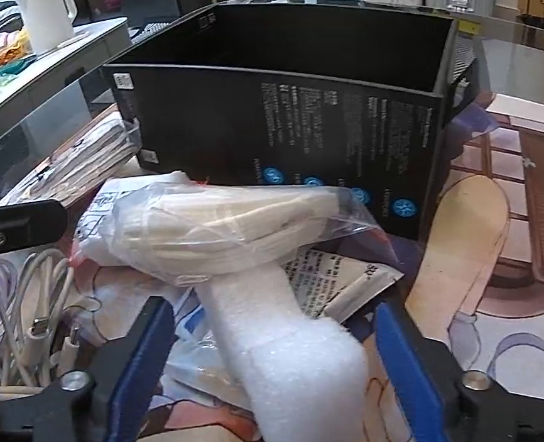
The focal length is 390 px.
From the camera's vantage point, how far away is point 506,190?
187 millimetres

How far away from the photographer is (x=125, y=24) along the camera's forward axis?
1007mm

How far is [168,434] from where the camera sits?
0.398 feet

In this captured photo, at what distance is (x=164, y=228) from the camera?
0.111 m

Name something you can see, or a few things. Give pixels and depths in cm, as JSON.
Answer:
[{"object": "black box", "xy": [293, 114], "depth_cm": 15.6}, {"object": "foam block", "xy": [293, 378], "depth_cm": 8.5}]

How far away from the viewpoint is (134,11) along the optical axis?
214.3cm

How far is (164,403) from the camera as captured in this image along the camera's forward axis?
0.131 meters

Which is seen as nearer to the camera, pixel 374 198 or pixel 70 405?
pixel 70 405

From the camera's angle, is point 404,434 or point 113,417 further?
point 404,434

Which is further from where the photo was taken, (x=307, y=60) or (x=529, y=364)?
(x=307, y=60)

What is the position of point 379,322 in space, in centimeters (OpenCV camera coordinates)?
(3.2, 3.0, 10.9)

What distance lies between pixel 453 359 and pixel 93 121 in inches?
12.61

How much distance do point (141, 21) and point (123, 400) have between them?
263.4cm

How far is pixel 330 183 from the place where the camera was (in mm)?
174

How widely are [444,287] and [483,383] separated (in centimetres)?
8.6

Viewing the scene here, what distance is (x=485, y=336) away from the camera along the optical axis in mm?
133

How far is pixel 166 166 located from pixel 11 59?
3.920 feet

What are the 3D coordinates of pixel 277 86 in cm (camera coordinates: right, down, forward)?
(0.2, -5.4, 15.0)
